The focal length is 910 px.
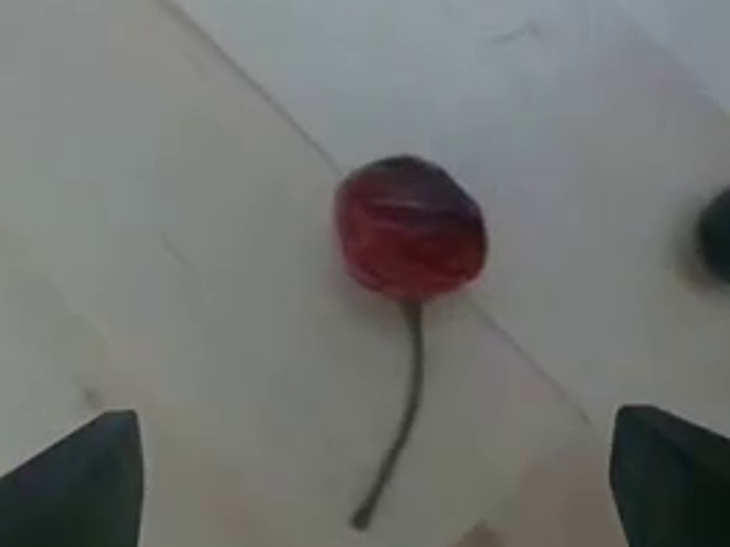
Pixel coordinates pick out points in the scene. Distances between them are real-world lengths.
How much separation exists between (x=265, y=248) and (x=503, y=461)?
45mm

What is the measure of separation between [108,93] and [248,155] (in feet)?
0.076

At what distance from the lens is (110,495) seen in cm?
8.9

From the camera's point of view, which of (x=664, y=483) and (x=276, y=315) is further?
(x=276, y=315)

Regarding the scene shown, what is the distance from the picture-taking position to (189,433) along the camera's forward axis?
13.2 cm

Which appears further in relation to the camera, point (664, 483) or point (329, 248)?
point (329, 248)

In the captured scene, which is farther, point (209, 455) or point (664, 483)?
point (209, 455)

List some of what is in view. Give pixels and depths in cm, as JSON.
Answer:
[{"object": "red cherry", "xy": [408, 228], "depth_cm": 11.1}]

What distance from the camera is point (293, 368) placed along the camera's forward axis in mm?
131

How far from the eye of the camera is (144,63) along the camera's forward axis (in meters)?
0.133

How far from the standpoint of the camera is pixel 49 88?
13.3 centimetres

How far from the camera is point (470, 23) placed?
0.433 feet

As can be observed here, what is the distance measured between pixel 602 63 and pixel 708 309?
0.037 m

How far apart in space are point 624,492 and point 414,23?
70 mm

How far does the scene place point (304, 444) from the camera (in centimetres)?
13.1

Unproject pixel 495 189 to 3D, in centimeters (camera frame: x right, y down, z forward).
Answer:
(1.8, -1.2, 13.1)

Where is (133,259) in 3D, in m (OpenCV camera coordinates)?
(-0.034, -0.002, 0.132)

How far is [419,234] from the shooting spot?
4.40 inches
